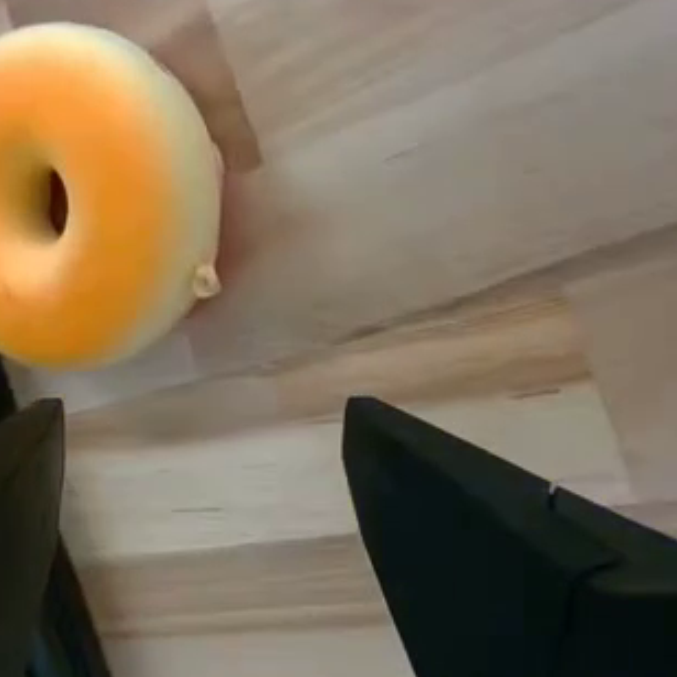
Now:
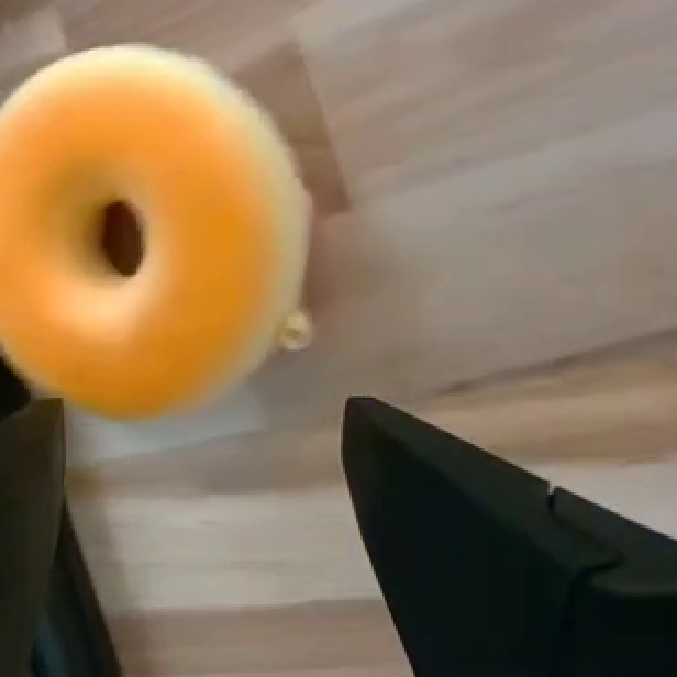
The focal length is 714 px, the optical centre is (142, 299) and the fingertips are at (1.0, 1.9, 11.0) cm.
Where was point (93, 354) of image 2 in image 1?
[28, 311]
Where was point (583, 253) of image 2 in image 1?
[470, 195]
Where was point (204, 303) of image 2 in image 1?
[115, 256]
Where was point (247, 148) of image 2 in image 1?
[149, 111]
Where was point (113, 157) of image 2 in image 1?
[36, 128]
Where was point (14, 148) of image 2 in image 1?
out of view
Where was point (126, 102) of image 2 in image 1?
[44, 76]
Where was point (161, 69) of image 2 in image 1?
[74, 43]
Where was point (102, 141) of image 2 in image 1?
[26, 114]
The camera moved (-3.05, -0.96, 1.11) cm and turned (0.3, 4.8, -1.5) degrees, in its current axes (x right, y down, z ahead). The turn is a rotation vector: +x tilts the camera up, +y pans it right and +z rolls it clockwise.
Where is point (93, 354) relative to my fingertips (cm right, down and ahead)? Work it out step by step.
In image 1: (28, 311)
Lens distortion: small
Without the rotation = (28, 311) rotated by (-0.3, -4.8, 1.5) degrees = (-35, 311)
Disparity in x = -35 - 93 = -128 px
Pixels from centre = -35 - 142 = -177 px
Depth = (focal length × move right - pixels from centre × move ahead) / disparity = (714 × (-3.05) - (-177) × 1.11) / (-128) = (-2177.7 - (-196.47)) / (-128) = -1981.23 / (-128) = 15.5 cm
Right of the camera = (x - centre x) × depth / focal length = (93 - 142) × 15.5 / 714 = -1.1 cm
Down from the camera = (y - centre y) × depth / focal length = (354 - 299) × 15.5 / 714 = 1.2 cm
From the fingertips = (right, down, depth) - fingertips = (-1.1, 1.2, 15.5) - (1.0, 1.9, 11.0) = (-2.1, -0.7, 4.5) cm
Between the fingers? no
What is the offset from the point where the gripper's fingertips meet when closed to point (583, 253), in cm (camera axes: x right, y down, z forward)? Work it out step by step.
In image 1: (470, 195)
Lens distortion: small
Without the rotation = (470, 195) rotated by (-0.3, -4.8, 1.5) degrees = (402, 210)
Disparity in x = 402 - 583 = -181 px
Pixels from centre = 402 - 142 = 260 px
Depth = (focal length × move right - pixels from centre × move ahead) / disparity = (714 × (-3.05) - 260 × 1.11) / (-181) = (-2177.7 - 288.6) / (-181) = -2466.3 / (-181) = 13.6 cm
Right of the camera = (x - centre x) × depth / focal length = (583 - 142) × 13.6 / 714 = 8.4 cm
Down from the camera = (y - centre y) × depth / focal length = (253 - 299) × 13.6 / 714 = -0.9 cm
From the fingertips = (right, down, depth) - fingertips = (8.4, -0.9, 13.6) - (1.0, 1.9, 11.0) = (7.4, -2.8, 2.6) cm
Between the fingers? no
